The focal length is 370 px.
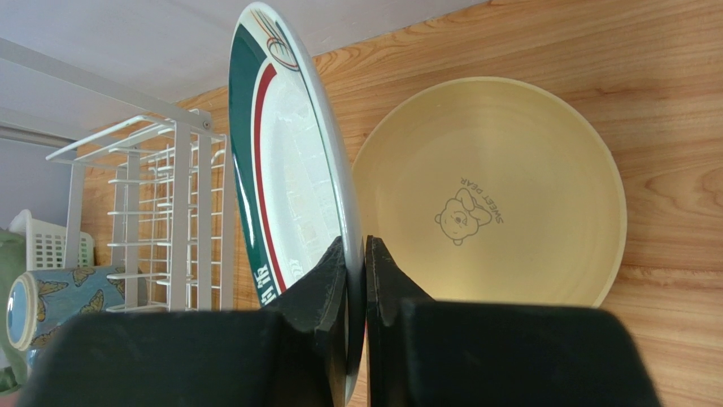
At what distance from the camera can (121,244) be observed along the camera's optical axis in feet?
1.38

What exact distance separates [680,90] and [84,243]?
2.758 feet

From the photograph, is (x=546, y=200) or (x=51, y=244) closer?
(x=546, y=200)

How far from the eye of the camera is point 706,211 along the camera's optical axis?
202 millimetres

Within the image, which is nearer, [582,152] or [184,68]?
[582,152]

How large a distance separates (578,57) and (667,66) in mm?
49

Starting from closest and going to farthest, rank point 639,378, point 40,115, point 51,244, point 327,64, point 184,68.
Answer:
1. point 639,378
2. point 327,64
3. point 184,68
4. point 51,244
5. point 40,115

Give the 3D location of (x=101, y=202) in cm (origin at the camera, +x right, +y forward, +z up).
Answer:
(-48.6, 68.9, 0.0)

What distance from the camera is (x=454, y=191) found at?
0.947 ft

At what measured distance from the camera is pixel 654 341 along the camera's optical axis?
0.21 metres

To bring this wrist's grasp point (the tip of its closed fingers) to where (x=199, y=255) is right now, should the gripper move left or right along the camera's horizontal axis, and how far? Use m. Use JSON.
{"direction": "left", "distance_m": 0.152}

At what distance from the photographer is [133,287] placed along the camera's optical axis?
442 millimetres

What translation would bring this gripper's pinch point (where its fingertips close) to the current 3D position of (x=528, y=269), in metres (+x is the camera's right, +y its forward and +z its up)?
(0.120, 0.102, -0.030)

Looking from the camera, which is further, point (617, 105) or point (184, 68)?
point (184, 68)

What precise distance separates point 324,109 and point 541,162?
197 mm

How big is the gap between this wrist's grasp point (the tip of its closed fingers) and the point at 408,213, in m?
0.17

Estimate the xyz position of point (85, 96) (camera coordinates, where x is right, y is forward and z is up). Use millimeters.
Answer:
(-415, 552, 161)

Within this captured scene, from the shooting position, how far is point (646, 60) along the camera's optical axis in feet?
0.73

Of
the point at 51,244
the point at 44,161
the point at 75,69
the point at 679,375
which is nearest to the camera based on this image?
the point at 679,375

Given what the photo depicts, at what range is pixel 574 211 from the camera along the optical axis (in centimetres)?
23.9

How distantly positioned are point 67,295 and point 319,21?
1.286 ft

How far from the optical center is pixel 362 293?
104 mm

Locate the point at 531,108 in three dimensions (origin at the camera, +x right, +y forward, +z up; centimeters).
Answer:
(12.4, 25.8, 6.7)

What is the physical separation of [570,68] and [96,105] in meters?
0.66

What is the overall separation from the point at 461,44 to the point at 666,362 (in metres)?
0.25

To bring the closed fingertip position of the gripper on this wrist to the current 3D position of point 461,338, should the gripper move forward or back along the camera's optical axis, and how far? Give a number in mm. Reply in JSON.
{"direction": "back", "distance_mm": 117}

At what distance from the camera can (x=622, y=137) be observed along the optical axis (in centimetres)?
22.7
